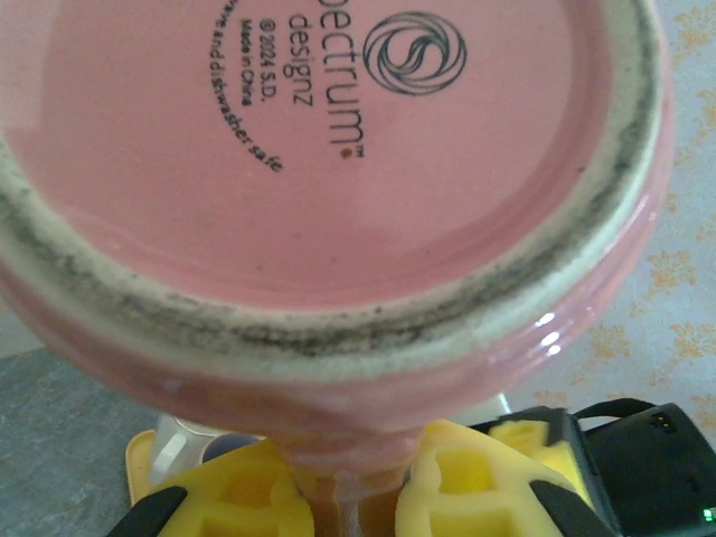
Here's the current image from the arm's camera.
> Say the depth of point 17,396. Tell me briefly.
The depth is 50.7 cm.
> Is it the case that point 223,510 lies farther from the camera than point 36,375?
No.
> Can you tell how far point 527,430 is from the camera? Tell me briefly.
Around 13.7 cm.
> From this vantage point, how far off is point 322,373? Tell me briefly.
That's 4.5 cm.
> What's the range from the camera to point 616,332? Tell me briefly.
I'd say 59.3 cm.
